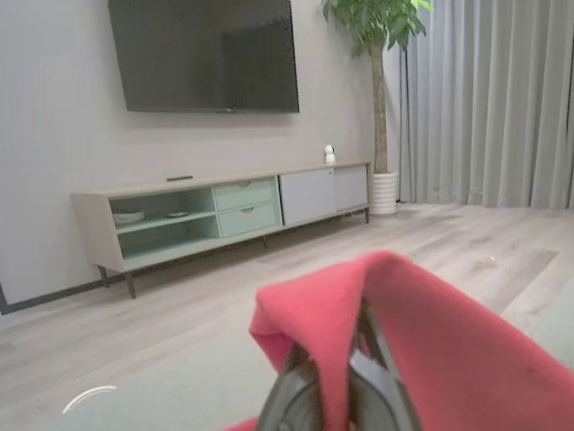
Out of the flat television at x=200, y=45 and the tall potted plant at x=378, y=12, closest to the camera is the flat television.
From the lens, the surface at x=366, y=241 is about 265 centimeters away.
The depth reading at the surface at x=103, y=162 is 221 centimeters.
